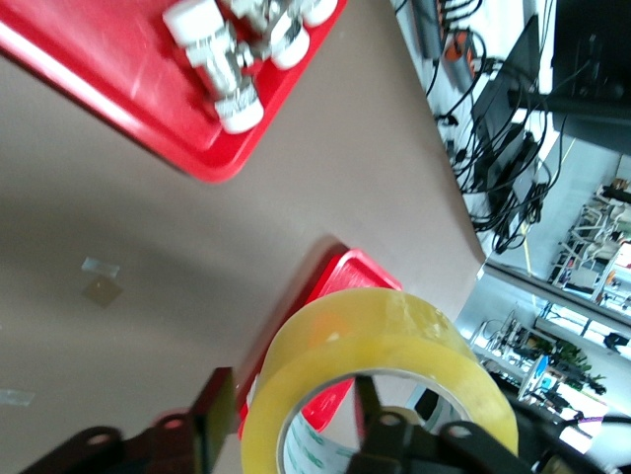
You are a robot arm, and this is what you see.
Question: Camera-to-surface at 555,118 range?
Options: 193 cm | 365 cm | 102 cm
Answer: 102 cm

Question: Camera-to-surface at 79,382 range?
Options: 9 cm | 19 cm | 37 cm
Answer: 37 cm

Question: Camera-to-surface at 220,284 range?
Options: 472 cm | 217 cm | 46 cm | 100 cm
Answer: 46 cm

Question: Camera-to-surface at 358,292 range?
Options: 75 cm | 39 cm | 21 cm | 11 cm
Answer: 21 cm

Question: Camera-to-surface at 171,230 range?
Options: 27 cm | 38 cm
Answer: 38 cm

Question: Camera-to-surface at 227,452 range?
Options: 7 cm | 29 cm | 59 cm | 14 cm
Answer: 59 cm

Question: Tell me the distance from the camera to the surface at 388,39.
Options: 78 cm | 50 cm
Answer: 50 cm

